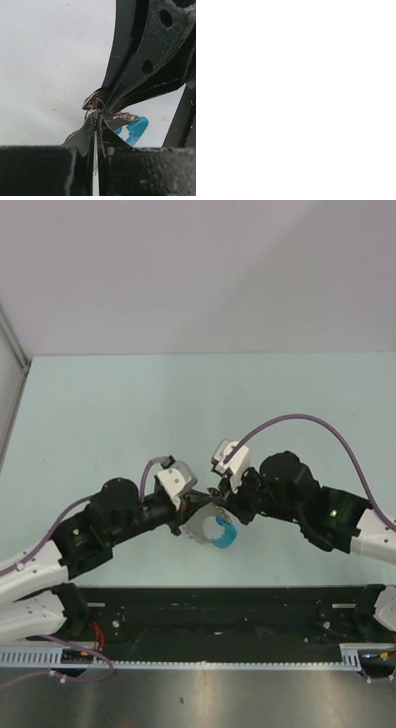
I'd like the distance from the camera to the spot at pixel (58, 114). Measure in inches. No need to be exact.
Somewhere near 15 in.
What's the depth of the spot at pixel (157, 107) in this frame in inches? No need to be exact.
The depth is 15 in.
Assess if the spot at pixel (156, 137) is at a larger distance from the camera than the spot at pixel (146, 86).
Yep
